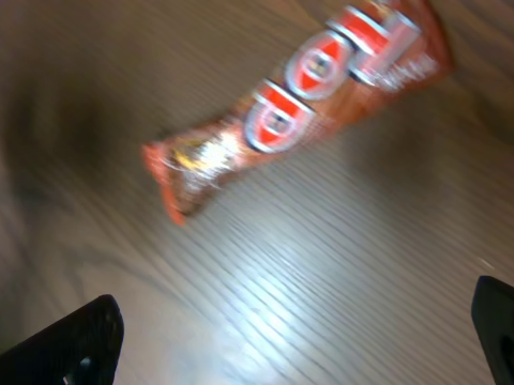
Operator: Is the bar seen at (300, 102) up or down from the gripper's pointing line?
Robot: Up.
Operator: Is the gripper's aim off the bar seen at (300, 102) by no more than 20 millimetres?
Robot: No.
